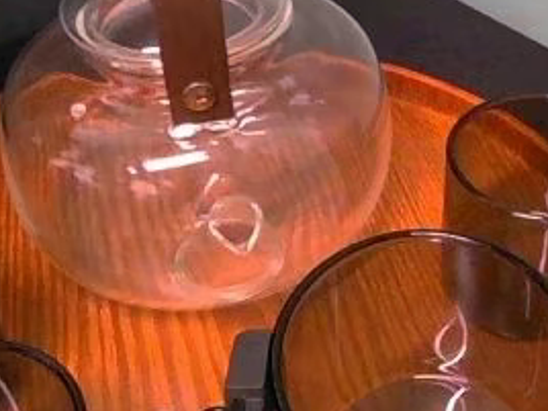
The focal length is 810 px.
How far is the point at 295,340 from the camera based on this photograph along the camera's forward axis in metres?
0.184

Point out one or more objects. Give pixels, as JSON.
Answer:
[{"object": "glass", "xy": [426, 401]}]

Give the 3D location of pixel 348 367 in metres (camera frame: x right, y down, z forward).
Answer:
(0.019, 0.039, 0.200)

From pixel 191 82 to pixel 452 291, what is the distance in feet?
0.320

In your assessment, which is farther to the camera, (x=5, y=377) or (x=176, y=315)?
(x=176, y=315)

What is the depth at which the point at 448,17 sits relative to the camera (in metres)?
0.457

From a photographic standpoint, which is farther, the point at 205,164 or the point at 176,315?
the point at 176,315

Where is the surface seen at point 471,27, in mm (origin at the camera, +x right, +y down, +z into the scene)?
(113, -102, 447)

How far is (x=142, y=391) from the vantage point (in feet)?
0.923

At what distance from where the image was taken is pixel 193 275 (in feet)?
0.900

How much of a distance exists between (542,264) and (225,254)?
0.103 m

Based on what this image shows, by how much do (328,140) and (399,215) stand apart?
67 millimetres

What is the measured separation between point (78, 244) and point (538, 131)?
16.6cm

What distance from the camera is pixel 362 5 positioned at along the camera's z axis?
18.73 inches

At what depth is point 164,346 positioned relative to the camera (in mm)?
294

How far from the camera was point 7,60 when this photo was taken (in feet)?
1.487

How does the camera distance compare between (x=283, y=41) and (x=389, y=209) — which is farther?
(x=389, y=209)

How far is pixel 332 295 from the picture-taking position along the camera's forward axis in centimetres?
18.9
